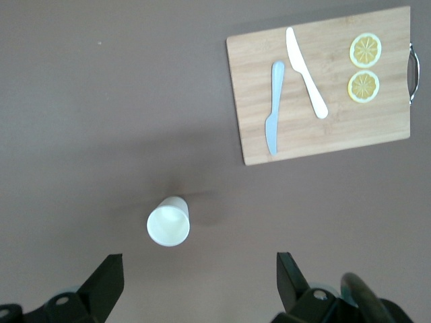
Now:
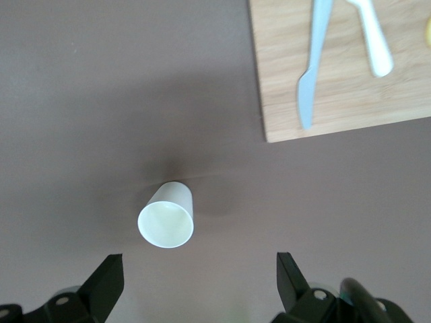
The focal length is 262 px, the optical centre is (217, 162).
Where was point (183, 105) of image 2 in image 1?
[183, 138]
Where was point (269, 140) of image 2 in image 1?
[246, 163]
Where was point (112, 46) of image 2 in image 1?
[135, 95]
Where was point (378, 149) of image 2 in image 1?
[328, 170]
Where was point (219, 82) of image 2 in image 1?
[210, 121]
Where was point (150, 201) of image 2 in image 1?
[155, 209]
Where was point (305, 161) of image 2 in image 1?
[274, 180]
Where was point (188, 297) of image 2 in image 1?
[182, 302]
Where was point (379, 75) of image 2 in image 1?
[320, 118]
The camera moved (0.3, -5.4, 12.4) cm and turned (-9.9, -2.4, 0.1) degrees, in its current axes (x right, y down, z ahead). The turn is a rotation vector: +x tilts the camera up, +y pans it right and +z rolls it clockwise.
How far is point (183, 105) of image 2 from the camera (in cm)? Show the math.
Match in image 1: (183, 138)
Lens distortion: small
With the camera's turn undone = (183, 138) rotated by (9.9, 2.4, -0.1) degrees = (193, 91)
Disparity in y = 91 − 105 = -14 px
Pixels from centre = 91 − 162 = -71 px
Depth = (focal length × move down − pixels from centre × move ahead) ÷ disparity = (262 × (-5.4) − (-71) × 12.4) ÷ (-14) = (-1414.8 − (-880.4)) ÷ (-14) = -534.4 ÷ (-14) = 38.2 cm
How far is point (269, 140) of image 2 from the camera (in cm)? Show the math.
Match in image 1: (246, 163)
Lens distortion: small
With the camera's turn undone = (246, 163) rotated by (9.9, 2.4, -0.1) degrees = (258, 117)
Disparity in y = 117 − 140 = -23 px
Pixels from centre = 117 − 162 = -45 px
Depth = (focal length × move down − pixels from centre × move ahead) ÷ disparity = (262 × (-5.4) − (-45) × 12.4) ÷ (-23) = (-1414.8 − (-558)) ÷ (-23) = -856.8 ÷ (-23) = 37.3 cm
